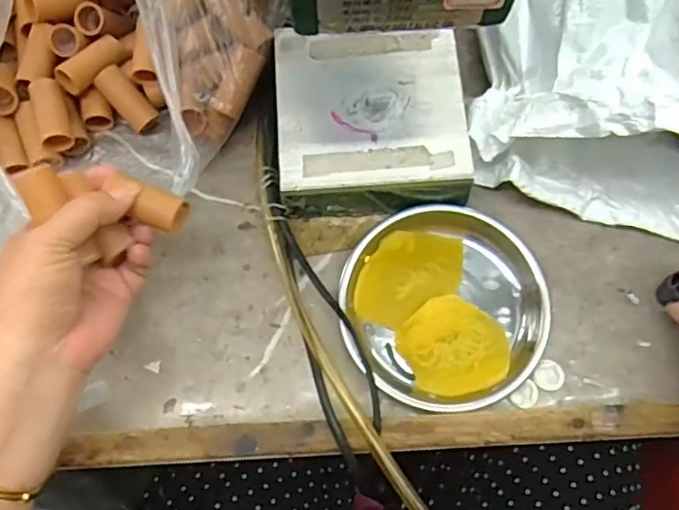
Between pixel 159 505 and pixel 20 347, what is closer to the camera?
pixel 20 347

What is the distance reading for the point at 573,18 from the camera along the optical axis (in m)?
0.38

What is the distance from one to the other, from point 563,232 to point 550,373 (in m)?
0.10

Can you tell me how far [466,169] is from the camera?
381 mm

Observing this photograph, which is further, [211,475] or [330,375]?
[211,475]

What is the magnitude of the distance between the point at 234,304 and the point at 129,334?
0.07 m

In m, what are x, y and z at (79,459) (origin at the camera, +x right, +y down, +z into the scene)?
(-0.150, 0.118, 0.351)

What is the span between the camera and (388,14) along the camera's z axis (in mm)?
248

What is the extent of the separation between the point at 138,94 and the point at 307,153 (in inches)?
5.50

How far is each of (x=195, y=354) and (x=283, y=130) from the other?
155mm

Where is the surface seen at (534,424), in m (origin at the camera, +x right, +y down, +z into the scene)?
(0.115, 0.099, 0.357)

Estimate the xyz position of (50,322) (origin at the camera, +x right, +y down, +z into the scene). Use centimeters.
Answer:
(-14.3, 3.3, 30.1)

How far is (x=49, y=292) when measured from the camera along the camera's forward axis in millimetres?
299

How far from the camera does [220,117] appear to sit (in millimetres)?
415

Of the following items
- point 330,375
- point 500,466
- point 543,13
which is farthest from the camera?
point 500,466

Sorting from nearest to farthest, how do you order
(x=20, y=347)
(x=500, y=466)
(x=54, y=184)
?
(x=20, y=347) → (x=54, y=184) → (x=500, y=466)

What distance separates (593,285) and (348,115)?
0.20m

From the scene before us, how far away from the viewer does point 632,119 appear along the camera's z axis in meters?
0.34

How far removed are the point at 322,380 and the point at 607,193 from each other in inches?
9.22

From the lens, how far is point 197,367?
1.285ft

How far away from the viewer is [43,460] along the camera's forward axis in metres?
0.30

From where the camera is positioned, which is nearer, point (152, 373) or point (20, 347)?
point (20, 347)

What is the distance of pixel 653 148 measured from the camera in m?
0.42
